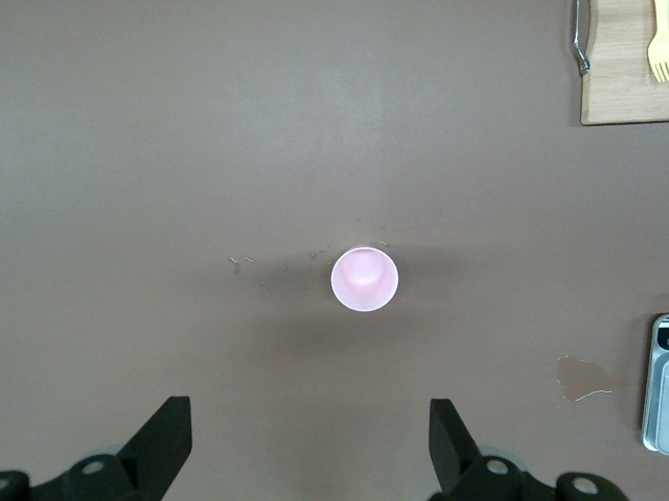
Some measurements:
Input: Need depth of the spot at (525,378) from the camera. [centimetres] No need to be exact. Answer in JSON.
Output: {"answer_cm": 57}
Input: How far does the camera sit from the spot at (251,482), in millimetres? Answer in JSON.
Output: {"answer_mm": 605}
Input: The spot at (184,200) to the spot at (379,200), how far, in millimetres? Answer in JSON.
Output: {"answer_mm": 256}
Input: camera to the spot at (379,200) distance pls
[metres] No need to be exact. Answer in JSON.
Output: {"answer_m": 0.53}
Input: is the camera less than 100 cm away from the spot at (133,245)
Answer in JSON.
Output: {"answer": true}
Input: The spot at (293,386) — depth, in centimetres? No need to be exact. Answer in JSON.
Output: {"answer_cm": 58}
